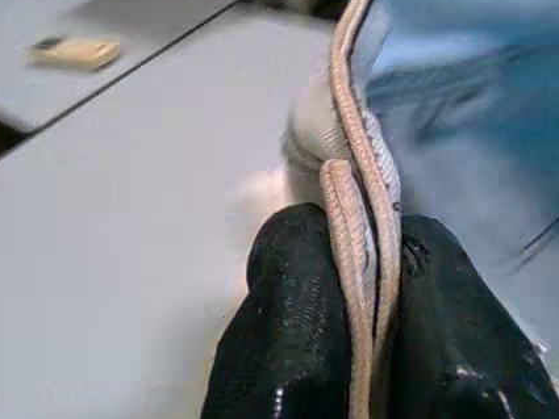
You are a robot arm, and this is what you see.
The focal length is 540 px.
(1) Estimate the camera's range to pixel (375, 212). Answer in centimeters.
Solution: 7.2
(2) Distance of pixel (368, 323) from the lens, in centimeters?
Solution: 6.6
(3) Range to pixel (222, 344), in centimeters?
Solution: 6.3
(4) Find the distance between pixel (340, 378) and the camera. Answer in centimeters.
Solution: 5.9
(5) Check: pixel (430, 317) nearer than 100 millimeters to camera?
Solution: Yes.
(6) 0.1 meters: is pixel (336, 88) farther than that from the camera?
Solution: No.
